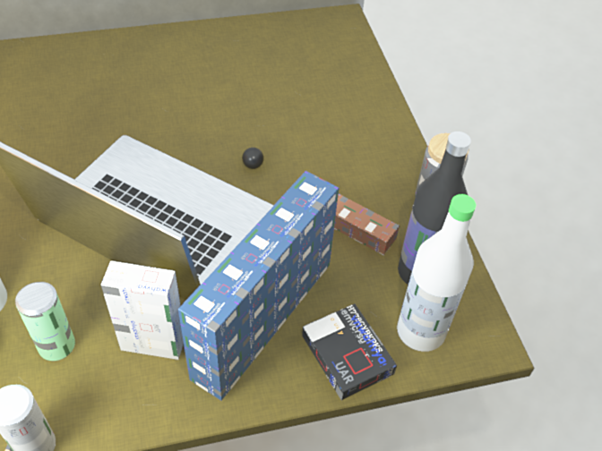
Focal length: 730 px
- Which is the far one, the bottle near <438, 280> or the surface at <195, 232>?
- the surface at <195, 232>
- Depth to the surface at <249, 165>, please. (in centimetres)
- 130.1 cm
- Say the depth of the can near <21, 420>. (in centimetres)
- 87.5 cm
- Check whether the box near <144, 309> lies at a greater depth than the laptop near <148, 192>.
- no
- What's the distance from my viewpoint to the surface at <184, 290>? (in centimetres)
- 110.7 cm
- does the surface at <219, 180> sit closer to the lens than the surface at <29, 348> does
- no
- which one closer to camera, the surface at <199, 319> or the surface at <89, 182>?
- the surface at <199, 319>
